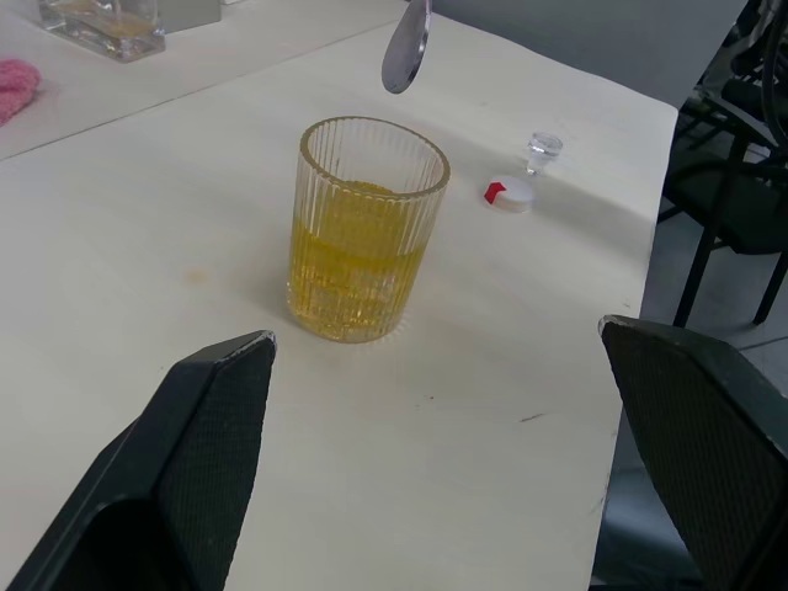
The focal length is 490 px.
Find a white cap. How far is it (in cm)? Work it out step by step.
Location: (510, 193)
Endpoints: (488, 188), (532, 199)
Span in the image = sqrt((532 - 488)^2 + (199 - 188)^2) = 45 px
Actual span: about 3.7 cm
Depth = focal length * actual span / span in the image = 490 * 3.7 / 45 = 40.3 cm
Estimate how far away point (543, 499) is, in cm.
21.7
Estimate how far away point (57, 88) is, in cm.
37.0
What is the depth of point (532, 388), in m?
0.26
